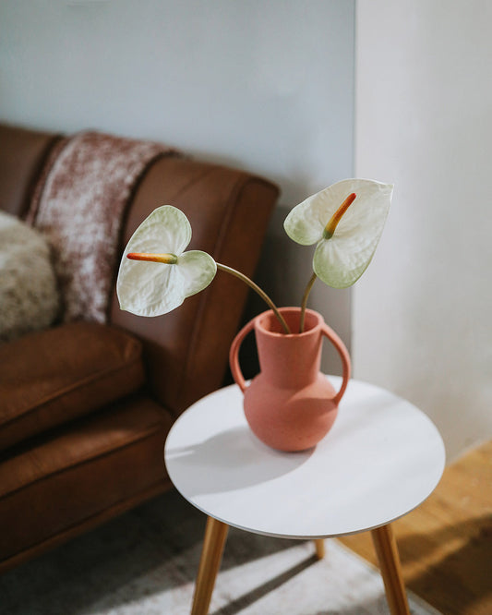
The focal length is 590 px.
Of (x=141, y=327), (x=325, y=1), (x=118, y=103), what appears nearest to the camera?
(x=325, y=1)

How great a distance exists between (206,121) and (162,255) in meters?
0.82

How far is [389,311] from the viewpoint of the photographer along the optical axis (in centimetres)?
131

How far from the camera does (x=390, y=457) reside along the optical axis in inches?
37.4

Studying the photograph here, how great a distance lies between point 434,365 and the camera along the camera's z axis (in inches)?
55.2

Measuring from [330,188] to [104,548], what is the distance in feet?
3.34

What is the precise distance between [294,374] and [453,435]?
2.52ft

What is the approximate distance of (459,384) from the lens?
1445 millimetres

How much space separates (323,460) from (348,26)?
775 millimetres

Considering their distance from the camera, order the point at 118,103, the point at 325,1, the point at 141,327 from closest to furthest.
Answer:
the point at 325,1 → the point at 141,327 → the point at 118,103

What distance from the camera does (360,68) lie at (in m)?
1.09

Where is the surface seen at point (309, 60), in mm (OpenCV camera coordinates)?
(127, -492, 1170)

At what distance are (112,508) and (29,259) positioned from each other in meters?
0.63

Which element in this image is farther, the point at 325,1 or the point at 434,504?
the point at 434,504

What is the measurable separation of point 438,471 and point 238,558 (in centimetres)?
58

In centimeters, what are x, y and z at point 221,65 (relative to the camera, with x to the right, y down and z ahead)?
(-6, -57, 138)

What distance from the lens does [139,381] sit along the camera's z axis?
128 cm

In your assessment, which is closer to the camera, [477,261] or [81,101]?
[477,261]

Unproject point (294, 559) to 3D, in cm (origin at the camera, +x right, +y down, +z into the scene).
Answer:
(10, 55, 128)

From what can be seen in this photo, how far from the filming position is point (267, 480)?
36.1 inches

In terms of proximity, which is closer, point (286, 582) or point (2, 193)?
point (286, 582)

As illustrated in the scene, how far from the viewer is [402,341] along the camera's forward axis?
4.45 ft

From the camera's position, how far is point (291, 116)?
1257 mm
